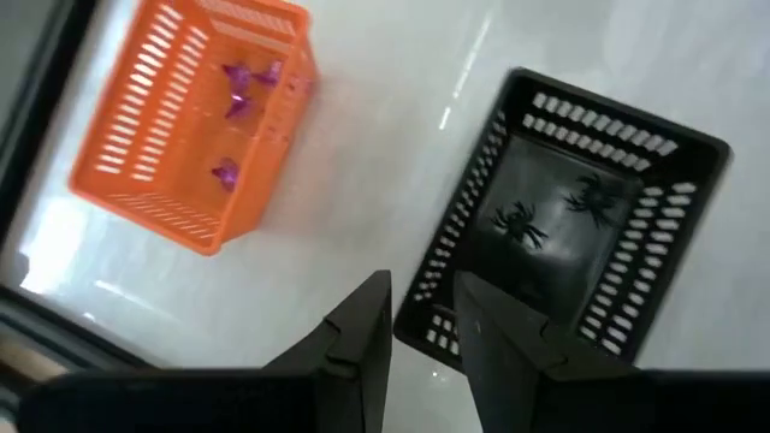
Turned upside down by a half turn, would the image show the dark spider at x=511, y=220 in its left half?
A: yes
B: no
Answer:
A: yes
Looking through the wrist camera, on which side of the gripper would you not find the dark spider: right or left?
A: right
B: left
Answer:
B: left
